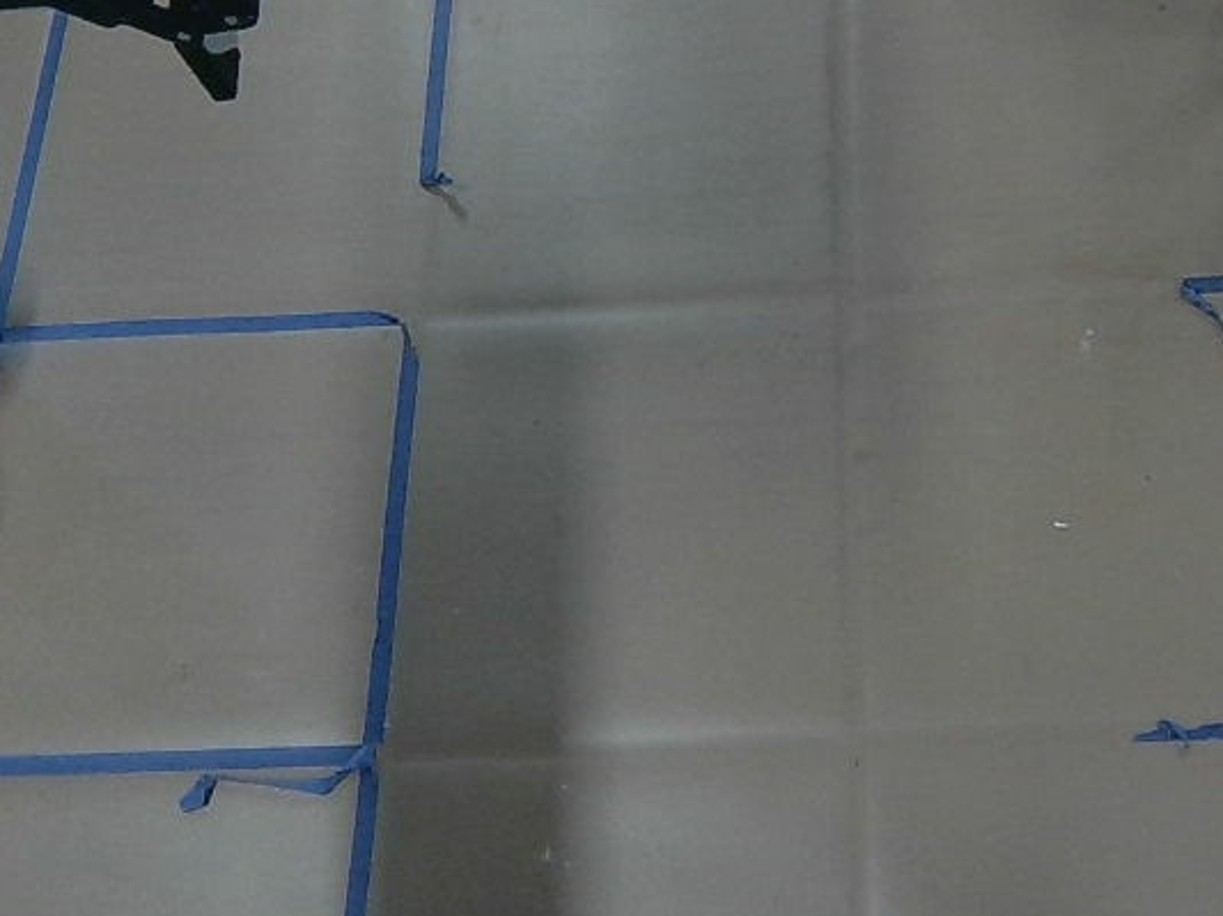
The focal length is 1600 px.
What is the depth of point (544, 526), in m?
0.84
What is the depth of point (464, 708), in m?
0.80
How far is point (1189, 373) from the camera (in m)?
0.86
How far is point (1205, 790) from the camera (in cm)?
76.8
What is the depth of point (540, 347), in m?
0.88
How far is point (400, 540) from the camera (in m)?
0.84
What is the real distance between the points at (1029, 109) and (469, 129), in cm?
32.8
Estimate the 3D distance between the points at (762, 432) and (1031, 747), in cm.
21.4
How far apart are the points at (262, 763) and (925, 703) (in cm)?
33.1
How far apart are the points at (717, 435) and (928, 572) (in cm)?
13.5
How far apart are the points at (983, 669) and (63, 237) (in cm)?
58.2
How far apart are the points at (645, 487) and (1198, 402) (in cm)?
29.6
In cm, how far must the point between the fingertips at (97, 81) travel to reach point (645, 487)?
36.6
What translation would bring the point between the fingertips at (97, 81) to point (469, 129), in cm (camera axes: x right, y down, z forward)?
4.9, -2.9, 37.9
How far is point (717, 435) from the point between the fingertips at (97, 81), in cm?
38.3
